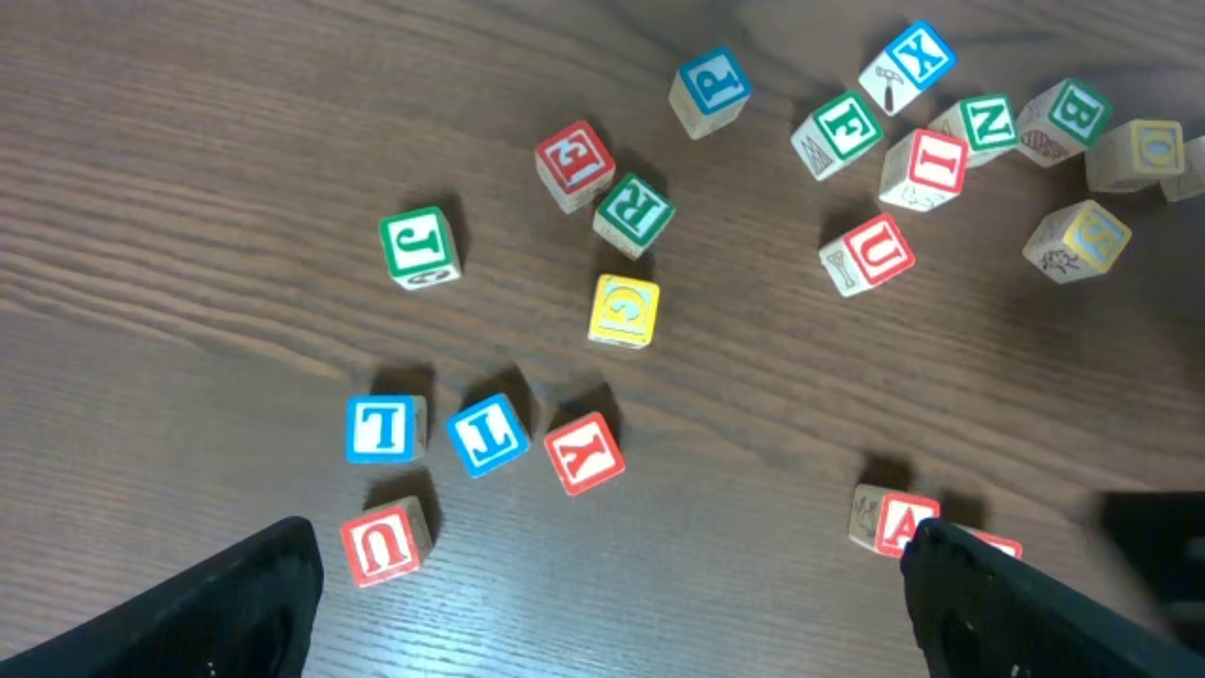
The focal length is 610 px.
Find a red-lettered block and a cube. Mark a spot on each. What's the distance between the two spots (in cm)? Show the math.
Red-lettered block: at (584, 451), depth ≈ 28.6 cm
Cube: at (838, 132), depth ≈ 31.1 cm
Difference in the image plane ≈ 20.3 cm
Depth difference = 31.1 - 28.6 = 2.5 cm
Straight-line distance = sqrt(difference in the image plane^2 + depth difference^2) = sqrt(20.3^2 + 2.5^2) = 20.5 cm
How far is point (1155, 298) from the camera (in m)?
0.350
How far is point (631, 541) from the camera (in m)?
0.314
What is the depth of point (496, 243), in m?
0.323
